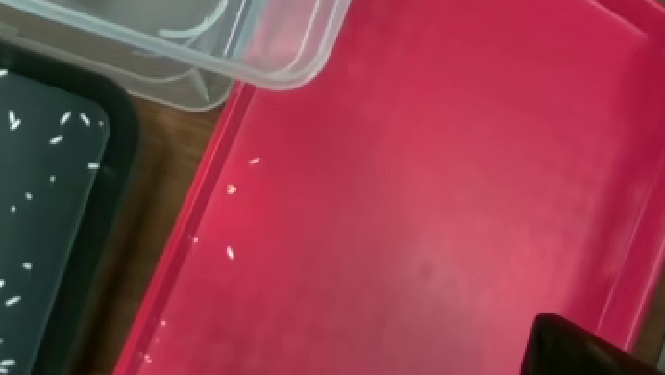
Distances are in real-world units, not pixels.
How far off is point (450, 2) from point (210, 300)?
21.1cm

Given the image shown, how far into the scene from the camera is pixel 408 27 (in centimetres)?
35.1

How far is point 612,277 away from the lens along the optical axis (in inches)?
17.09

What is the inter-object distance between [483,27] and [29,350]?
0.981ft

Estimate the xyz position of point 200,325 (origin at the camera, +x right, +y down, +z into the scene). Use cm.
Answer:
(-6.8, 7.1, 32.1)

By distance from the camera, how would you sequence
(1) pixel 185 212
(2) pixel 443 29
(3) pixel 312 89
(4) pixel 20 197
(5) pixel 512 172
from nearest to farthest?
(4) pixel 20 197
(1) pixel 185 212
(3) pixel 312 89
(2) pixel 443 29
(5) pixel 512 172

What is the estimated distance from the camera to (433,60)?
0.360 m

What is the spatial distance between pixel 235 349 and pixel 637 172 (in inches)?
11.00

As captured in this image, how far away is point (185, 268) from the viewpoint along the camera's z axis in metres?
0.314

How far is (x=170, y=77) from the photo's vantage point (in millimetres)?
295

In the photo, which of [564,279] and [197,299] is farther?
[564,279]

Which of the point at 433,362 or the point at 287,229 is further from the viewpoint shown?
the point at 433,362

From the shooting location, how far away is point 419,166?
14.37 inches

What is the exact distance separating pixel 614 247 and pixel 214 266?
0.855ft

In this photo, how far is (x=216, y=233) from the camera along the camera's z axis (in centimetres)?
31.9

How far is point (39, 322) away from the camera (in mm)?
286

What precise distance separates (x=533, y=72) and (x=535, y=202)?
0.257ft

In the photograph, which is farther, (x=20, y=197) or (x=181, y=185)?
(x=181, y=185)

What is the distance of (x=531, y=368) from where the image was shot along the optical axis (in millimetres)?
103

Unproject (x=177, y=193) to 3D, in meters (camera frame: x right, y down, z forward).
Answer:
(-0.078, 0.003, 0.310)

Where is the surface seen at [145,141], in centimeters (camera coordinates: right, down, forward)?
(-9.2, -2.2, 29.8)

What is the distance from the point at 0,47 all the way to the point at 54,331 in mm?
137

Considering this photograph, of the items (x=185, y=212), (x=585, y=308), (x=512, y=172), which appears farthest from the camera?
(x=585, y=308)
